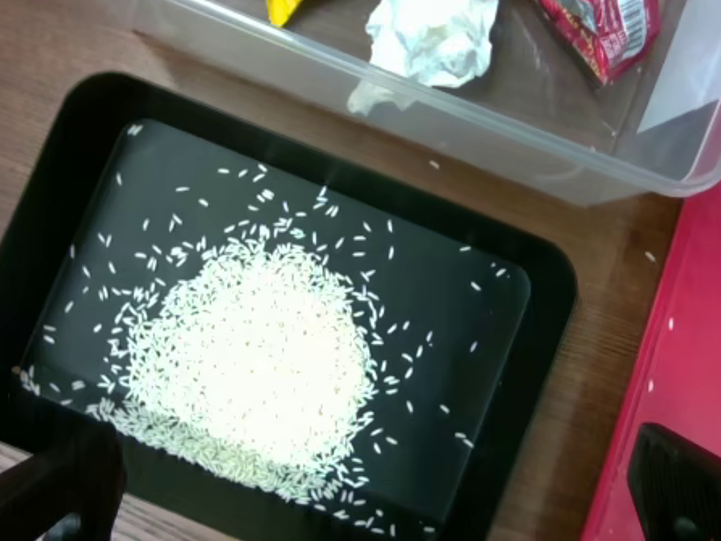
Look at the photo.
How far does the spot at x=545, y=2 lie from the point of view of this shot? Answer in inches. Return JSON.
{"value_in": 10.4}

Let me know the depth of the spot at x=57, y=75. Answer in inches. Return JSON.
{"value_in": 11.8}

How much distance separates the camera from the spot at x=347, y=163? Answer in inches. Return JSON.
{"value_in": 10.5}

How far off is the spot at x=47, y=349 from whoever took this picture? Answer in inches. Return JSON.
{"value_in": 11.4}

How far does the spot at x=678, y=410 lie from the point of view of this shot? Answer in inches. Return JSON.
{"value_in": 11.1}

Determine the distance from the spot at x=545, y=2 to the spot at x=678, y=410. Answer in inches. Return JSON.
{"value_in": 9.1}

Does the gap between the lens and the spot at x=521, y=522 exceed 20 inches? Return JSON.
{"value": false}

